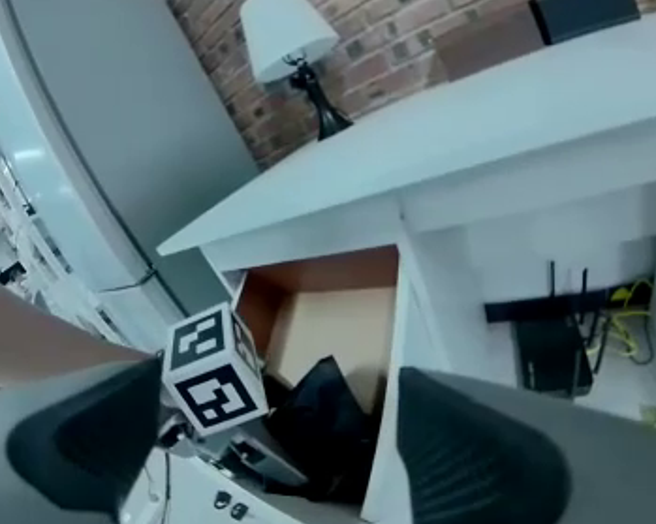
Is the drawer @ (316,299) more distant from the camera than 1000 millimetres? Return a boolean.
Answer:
false
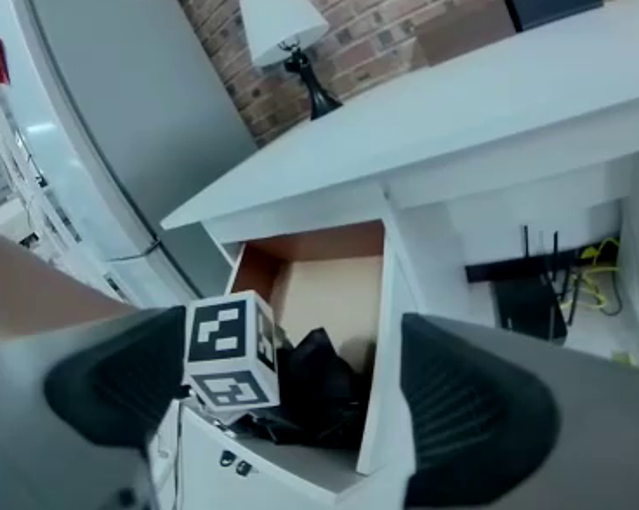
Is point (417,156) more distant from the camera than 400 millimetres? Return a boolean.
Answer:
false
